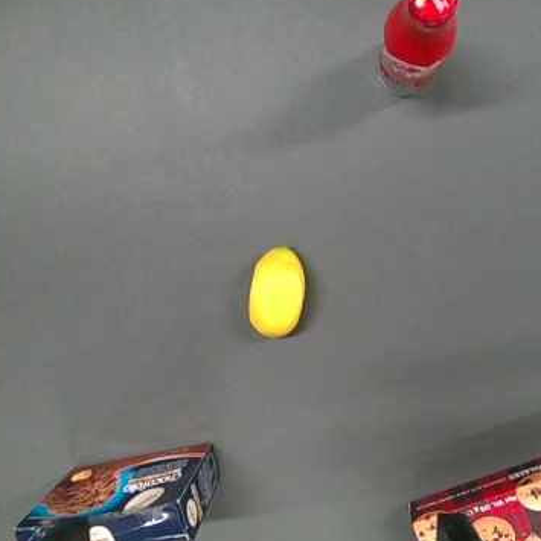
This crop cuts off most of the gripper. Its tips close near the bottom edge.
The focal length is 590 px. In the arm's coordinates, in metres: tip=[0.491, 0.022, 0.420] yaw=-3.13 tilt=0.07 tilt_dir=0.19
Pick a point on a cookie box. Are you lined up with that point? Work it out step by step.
Cookie box: at (124, 499)
Going straight down, the gripper lands at: (316, 311)
Error right in the image: about -0.150 m
Error up in the image: about -0.135 m
Image right, in the arm's axes = (cos(yaw), sin(yaw)) = (cos(-3.13), sin(-3.13)) = (-1.000, -0.012)
Image up, in the arm's axes = (-sin(yaw), cos(yaw)) = (0.012, -1.000)
Move = error right * image right + error up * image up = -0.150 * (-1.000, -0.012) + (-0.135) * (0.012, -1.000) = (0.148, 0.137) m
Target = tip + move = (0.491, 0.022) + (0.148, 0.137) = (0.639, 0.159) m
Distance to move = sqrt(0.148^2 + 0.137^2) = 0.202 m
Lined up (within 0.02 m)? 0.202 >= 0.02, so no
